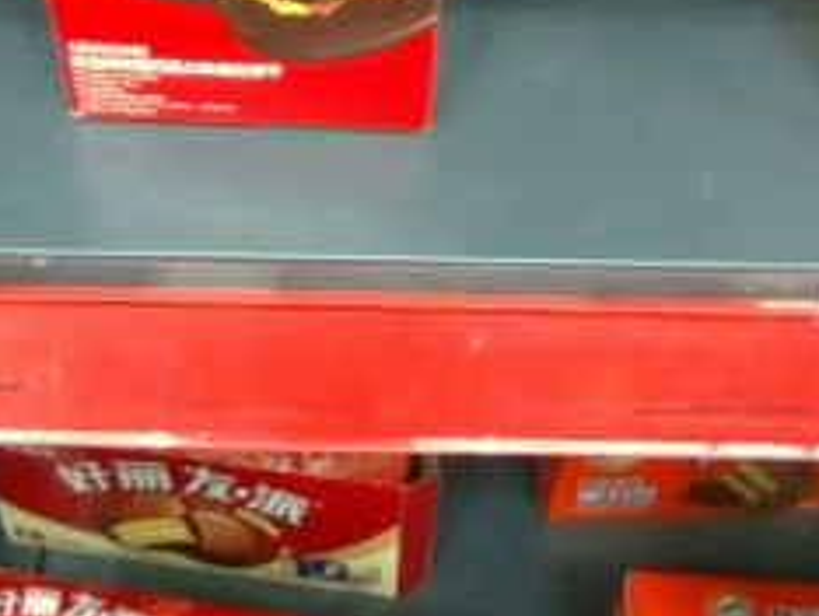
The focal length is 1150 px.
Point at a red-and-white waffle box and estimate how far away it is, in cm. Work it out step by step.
Location: (292, 519)
Endpoints: (3, 514), (437, 527)
Span in pixels = √((437 − 3)² + (527 − 514)²) = 434 px
Physical span ≈ 26.6 cm
Depth = focal length × physical span / span in pixels = 1150 × 26.6 / 434 = 70.5 cm
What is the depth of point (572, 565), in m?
0.703
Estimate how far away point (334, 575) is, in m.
0.680
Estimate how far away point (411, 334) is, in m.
0.300
